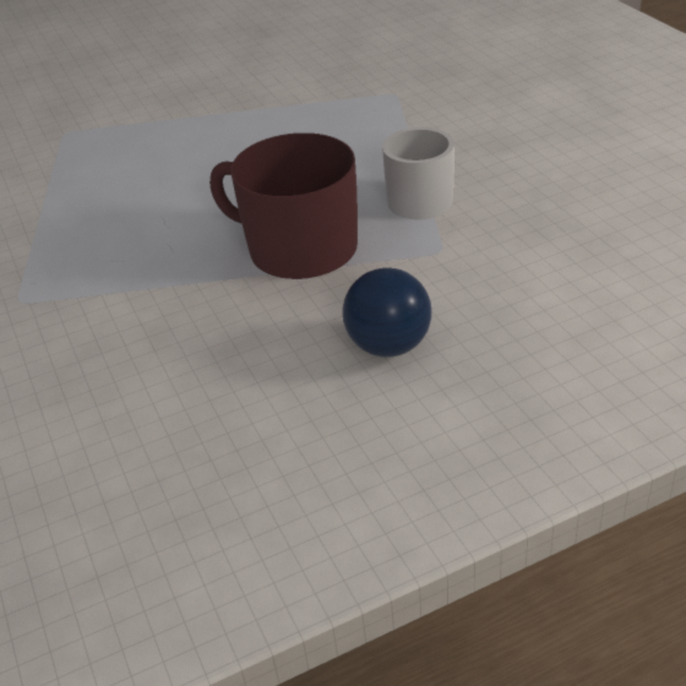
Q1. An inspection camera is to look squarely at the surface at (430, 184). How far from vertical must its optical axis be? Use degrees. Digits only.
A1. 88

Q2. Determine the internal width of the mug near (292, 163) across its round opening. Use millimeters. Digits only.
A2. 85

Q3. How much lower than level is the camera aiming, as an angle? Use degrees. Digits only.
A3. 41

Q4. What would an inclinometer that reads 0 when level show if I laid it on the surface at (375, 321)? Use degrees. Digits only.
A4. 63

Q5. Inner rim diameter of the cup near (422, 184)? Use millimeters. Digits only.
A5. 46

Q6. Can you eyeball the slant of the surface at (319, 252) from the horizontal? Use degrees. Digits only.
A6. 86

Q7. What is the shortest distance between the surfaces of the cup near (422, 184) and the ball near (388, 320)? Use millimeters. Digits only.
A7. 118

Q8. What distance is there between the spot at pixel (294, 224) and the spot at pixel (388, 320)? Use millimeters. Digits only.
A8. 118

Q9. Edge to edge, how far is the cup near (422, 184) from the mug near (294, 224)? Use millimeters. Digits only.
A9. 33

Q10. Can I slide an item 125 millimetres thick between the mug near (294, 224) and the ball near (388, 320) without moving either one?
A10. No

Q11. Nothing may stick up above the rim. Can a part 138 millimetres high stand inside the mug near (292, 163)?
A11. No

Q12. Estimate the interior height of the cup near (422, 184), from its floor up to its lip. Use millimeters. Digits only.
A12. 48

